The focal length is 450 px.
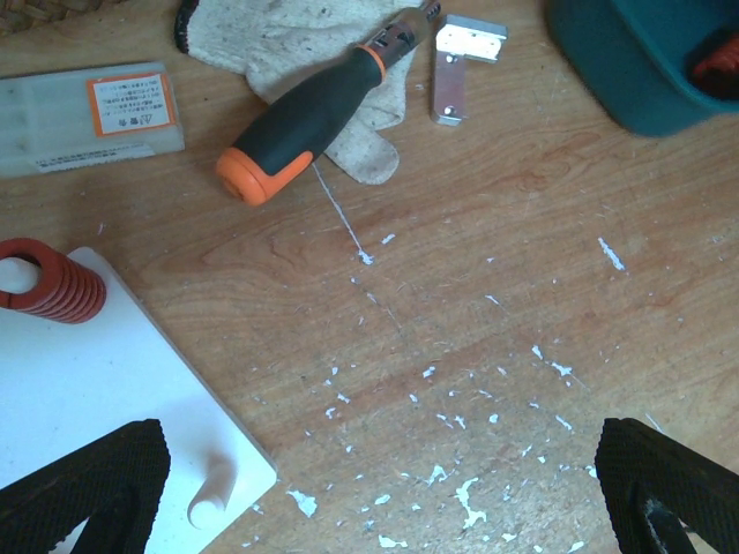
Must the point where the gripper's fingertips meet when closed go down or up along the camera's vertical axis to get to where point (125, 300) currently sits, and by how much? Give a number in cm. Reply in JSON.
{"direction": "up", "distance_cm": 2.4}

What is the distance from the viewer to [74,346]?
224 millimetres

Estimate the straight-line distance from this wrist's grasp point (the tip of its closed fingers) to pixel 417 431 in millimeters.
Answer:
178

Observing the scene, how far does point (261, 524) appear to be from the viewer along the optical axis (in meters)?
0.239

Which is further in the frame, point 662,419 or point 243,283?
point 662,419

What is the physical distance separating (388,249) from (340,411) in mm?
101

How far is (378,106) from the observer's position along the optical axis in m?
0.286

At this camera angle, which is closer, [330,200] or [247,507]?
[247,507]

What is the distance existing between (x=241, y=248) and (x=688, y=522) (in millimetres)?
240

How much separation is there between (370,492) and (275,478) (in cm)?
5.6

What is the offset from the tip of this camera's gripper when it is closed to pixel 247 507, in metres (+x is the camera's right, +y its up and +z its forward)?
(-0.066, -0.080, 0.131)

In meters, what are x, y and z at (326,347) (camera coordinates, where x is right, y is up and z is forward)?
(-0.030, -0.038, 0.262)

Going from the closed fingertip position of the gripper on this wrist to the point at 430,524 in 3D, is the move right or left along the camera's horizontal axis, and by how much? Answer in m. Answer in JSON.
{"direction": "right", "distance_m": 0.029}

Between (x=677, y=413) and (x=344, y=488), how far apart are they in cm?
22.5

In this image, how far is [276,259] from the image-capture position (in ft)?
0.873

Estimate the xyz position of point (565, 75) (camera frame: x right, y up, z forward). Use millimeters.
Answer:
(139, 153, 331)

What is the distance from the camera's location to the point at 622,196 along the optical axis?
321mm

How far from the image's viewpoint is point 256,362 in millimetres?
253

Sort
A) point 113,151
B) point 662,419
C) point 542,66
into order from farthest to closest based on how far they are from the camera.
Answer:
point 542,66
point 662,419
point 113,151

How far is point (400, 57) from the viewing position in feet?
0.926

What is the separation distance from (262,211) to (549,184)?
0.194m

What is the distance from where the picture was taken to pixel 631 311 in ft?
1.002

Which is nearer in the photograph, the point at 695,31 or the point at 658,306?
the point at 658,306

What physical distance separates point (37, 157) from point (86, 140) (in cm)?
2.5

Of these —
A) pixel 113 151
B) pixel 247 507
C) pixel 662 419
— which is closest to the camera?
pixel 247 507

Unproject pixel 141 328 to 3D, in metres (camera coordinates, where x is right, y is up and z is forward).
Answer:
(-0.122, -0.024, 0.231)

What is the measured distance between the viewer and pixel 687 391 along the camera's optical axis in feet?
0.992
